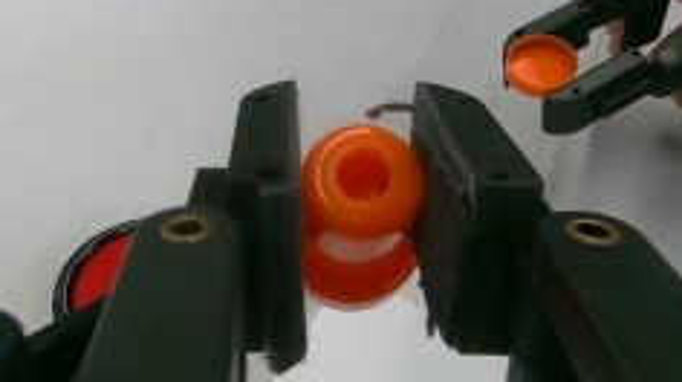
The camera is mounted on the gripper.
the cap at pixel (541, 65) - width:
27 mm
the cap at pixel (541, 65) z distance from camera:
247 mm
